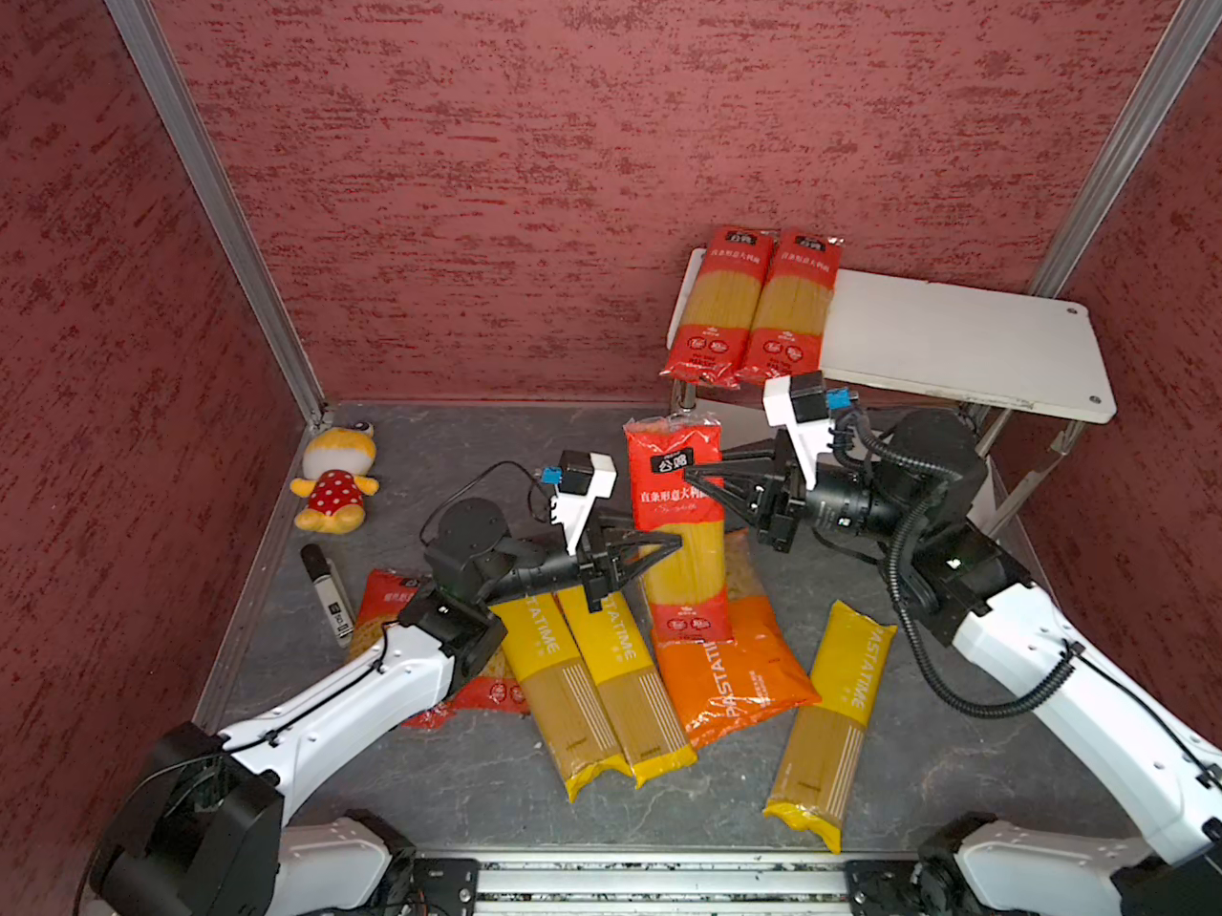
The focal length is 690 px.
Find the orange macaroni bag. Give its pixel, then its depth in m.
(753, 673), 0.883 m
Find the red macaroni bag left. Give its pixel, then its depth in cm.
(495, 689), 87.0 cm
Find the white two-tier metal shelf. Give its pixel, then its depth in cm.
(975, 351), 132.7 cm
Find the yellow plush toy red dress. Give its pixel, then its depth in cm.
(336, 482), 104.4 cm
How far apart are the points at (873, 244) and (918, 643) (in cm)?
69.3
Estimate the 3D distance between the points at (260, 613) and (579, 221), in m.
0.72
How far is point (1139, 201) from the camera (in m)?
0.90
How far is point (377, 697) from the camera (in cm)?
52.0
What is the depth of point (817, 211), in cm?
96.9
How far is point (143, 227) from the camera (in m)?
0.82
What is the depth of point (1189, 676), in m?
0.81
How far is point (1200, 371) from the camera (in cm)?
79.6
